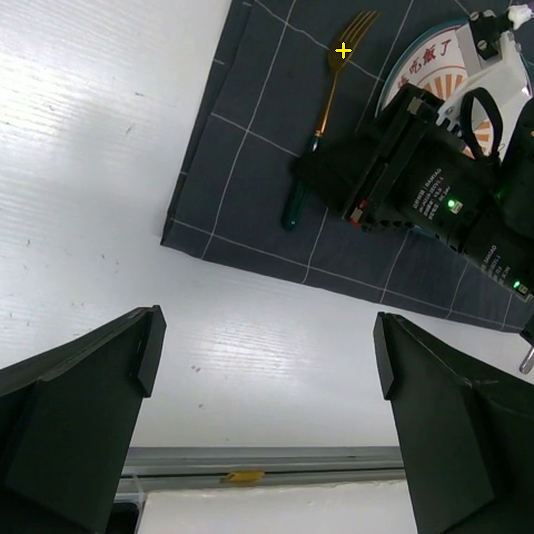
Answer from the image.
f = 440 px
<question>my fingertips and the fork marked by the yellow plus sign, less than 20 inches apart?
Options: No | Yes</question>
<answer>Yes</answer>
